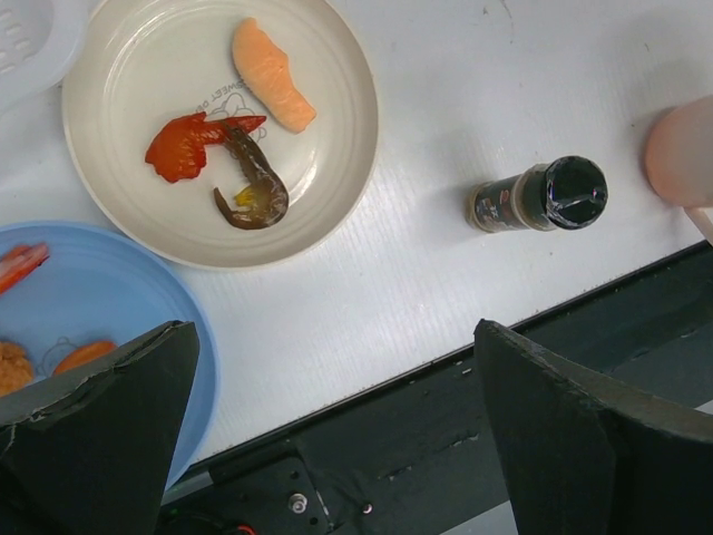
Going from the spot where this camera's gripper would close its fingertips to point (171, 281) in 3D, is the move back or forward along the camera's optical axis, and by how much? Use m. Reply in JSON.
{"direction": "forward", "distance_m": 0.164}

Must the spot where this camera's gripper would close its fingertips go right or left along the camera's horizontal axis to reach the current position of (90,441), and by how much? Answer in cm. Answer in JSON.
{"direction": "left", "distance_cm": 4.2}

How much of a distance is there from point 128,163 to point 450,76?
236 mm

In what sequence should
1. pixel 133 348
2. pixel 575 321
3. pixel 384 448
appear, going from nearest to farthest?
pixel 133 348, pixel 384 448, pixel 575 321

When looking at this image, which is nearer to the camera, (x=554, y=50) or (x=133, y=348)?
(x=133, y=348)

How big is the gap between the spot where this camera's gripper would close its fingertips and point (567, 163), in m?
0.188

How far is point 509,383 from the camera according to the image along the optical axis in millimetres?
120

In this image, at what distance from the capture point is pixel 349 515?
0.367 meters

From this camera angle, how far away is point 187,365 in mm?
139

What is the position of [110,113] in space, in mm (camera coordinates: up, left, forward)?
(99, 158, 304)

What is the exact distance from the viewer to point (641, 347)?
41.6cm

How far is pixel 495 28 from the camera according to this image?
1.205ft

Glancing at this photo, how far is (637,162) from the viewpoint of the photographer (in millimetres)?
402

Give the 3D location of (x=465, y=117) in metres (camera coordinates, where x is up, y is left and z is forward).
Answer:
(0.112, -0.081, 0.367)

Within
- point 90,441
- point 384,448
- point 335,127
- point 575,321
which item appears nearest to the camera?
point 90,441

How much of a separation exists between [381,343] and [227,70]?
0.221m

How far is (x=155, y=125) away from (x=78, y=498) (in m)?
0.281

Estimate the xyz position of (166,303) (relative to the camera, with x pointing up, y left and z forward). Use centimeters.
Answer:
(-2.5, 12.9, 32.1)

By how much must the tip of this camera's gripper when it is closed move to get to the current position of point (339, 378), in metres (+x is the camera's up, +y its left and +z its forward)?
(-0.062, 0.006, 0.210)

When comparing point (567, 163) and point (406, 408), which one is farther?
point (406, 408)

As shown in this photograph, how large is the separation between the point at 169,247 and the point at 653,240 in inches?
15.06

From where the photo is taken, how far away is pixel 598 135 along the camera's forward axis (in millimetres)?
393

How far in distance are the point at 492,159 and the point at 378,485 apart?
0.265m

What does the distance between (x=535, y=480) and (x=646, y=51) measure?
0.415 metres

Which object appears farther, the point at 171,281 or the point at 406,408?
the point at 406,408

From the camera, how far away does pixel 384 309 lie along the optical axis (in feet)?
1.191

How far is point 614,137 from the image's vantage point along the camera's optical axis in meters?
0.396
